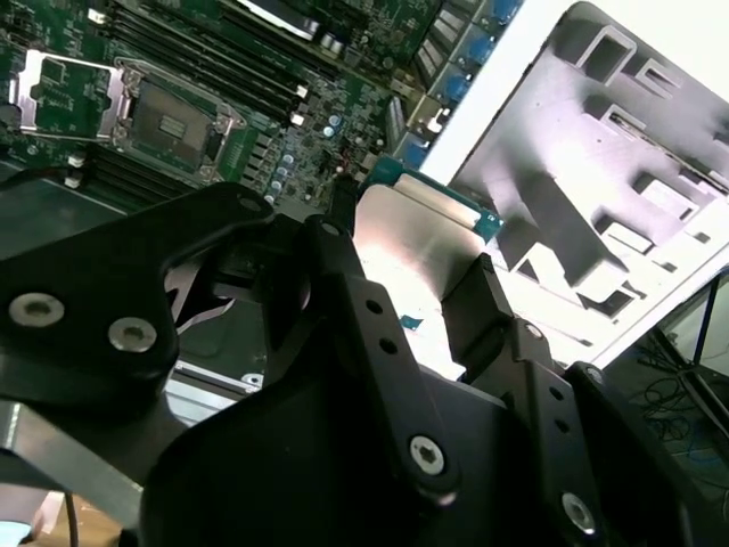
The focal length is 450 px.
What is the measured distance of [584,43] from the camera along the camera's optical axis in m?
0.302

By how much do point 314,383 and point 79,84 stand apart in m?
0.363

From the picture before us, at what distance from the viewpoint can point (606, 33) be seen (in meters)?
0.294

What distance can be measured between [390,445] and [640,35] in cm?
36.5

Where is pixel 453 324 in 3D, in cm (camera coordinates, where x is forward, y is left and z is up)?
(14.5, -2.9, -1.7)

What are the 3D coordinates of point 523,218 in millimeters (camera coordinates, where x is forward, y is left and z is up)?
(413, -147, 48)

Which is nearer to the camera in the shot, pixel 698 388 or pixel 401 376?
pixel 401 376

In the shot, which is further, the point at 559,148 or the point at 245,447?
the point at 559,148

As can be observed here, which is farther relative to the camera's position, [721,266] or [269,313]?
[721,266]

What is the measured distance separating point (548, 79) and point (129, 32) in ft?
1.000

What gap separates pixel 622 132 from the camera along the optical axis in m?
0.365

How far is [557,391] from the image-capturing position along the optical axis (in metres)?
0.098

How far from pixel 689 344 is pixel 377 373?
1.702 meters

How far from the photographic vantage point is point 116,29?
30.4 cm

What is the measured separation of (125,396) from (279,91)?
308 mm

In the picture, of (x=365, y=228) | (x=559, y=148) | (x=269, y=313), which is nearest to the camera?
(x=269, y=313)

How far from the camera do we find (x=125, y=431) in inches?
2.56

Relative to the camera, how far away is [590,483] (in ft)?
0.255

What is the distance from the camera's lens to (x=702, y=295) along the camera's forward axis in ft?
4.292

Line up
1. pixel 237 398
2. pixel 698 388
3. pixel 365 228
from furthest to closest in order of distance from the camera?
pixel 698 388
pixel 237 398
pixel 365 228

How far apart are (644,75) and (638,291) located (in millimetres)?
234

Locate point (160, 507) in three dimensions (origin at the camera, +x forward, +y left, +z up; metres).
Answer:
(0.053, 0.024, -0.028)

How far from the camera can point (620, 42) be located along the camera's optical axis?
29.6cm
